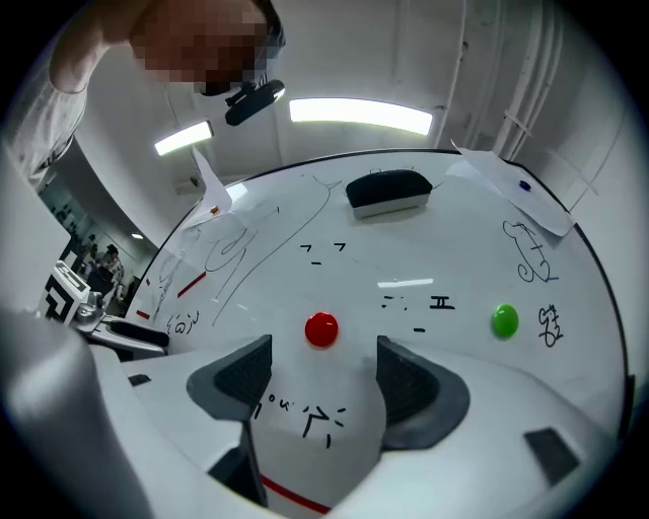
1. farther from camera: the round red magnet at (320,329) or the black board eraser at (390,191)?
That's the black board eraser.
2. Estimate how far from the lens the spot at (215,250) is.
It's 26.0 centimetres away.
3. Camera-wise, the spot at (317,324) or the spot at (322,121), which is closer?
The spot at (317,324), I think.
